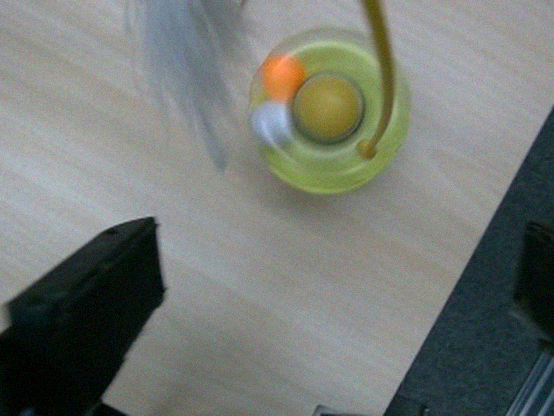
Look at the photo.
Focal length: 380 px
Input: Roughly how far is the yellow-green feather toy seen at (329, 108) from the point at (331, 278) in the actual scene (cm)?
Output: 11.6
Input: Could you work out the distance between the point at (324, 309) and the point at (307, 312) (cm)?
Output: 1.2
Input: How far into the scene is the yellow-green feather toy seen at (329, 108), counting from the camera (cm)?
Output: 18.5
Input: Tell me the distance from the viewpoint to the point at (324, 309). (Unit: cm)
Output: 25.0
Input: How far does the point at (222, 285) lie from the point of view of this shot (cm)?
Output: 25.3
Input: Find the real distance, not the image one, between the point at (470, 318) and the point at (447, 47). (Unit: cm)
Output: 83.0
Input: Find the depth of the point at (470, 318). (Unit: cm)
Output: 88.9
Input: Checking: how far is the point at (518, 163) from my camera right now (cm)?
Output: 24.3
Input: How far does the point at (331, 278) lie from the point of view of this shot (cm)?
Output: 24.9
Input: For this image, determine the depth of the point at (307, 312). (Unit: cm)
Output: 25.1
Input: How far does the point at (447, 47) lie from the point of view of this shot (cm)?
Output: 24.3
